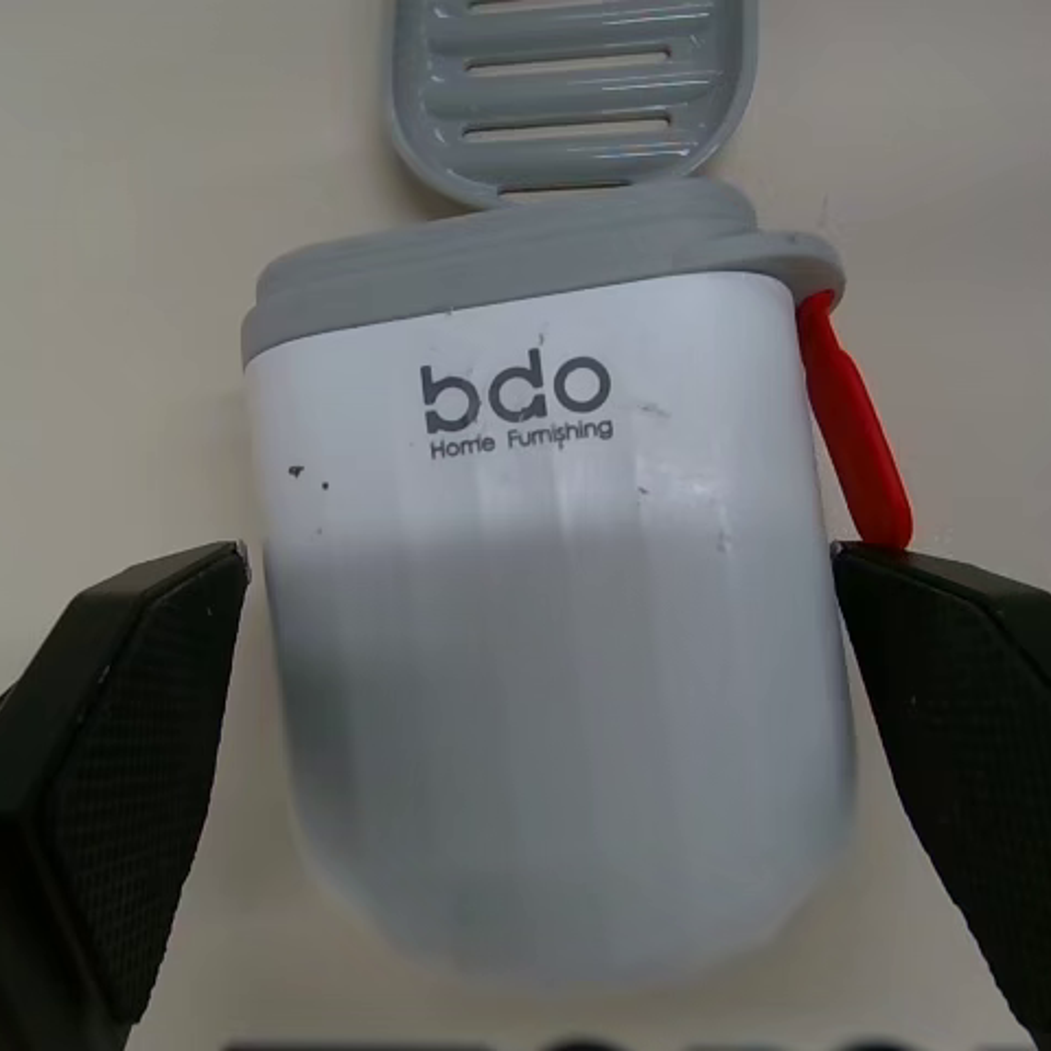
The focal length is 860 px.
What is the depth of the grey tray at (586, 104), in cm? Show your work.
Physical size ≈ 5.3 cm
Edge pixels: (390, 104), (745, 104)
Size in the image = 745 - 390 = 355 px
Depth = focal length · physical size / size in the image = 860 · 5.3 / 355 = 12.8 cm
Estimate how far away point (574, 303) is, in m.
0.088
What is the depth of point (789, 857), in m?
0.081
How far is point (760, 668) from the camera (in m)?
0.082
